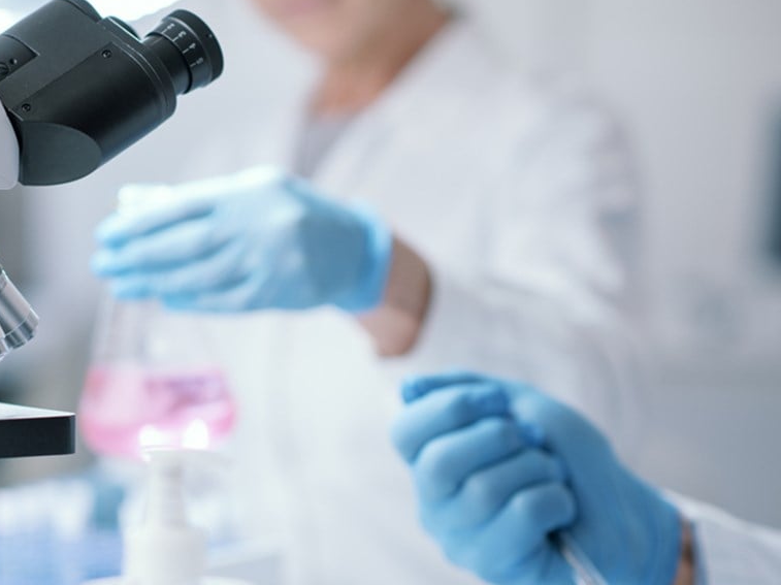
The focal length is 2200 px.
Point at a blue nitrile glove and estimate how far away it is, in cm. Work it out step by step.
Location: (243, 246)
Edges: (97, 238), (389, 253)
Apparent size = √((389 − 97)² + (253 − 238)²) = 292 px
True size ≈ 17.7 cm
Distance from the camera = focal length × true size / apparent size = 2200 × 17.7 / 292 = 133.4 cm
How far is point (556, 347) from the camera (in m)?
1.479
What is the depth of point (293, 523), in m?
1.720
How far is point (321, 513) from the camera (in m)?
1.708
